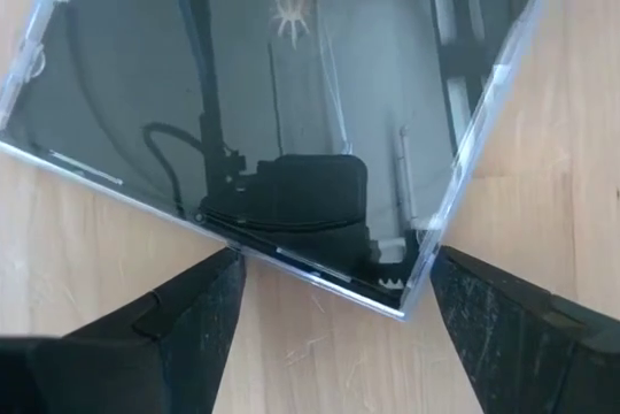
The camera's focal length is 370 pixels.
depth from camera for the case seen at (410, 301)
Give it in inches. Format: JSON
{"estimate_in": 4.2}

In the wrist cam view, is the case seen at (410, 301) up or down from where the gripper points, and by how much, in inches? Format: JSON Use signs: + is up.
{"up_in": -0.3}

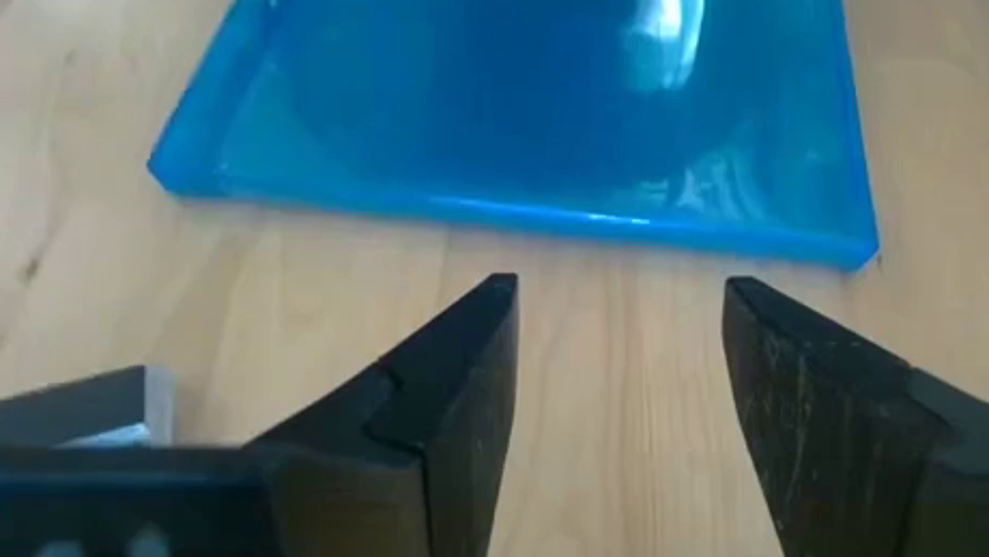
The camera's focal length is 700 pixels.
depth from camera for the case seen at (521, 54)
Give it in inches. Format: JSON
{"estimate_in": 7.9}

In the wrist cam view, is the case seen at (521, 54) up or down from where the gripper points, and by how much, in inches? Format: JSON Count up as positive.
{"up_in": 1.0}

